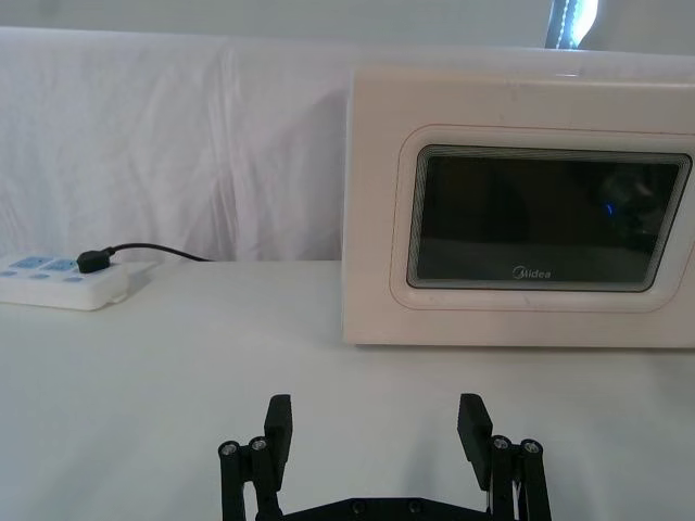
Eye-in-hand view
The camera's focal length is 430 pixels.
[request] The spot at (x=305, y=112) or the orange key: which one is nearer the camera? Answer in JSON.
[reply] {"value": null}
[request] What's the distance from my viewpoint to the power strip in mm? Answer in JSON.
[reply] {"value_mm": 469}
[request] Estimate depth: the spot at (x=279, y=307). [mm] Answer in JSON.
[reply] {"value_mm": 493}
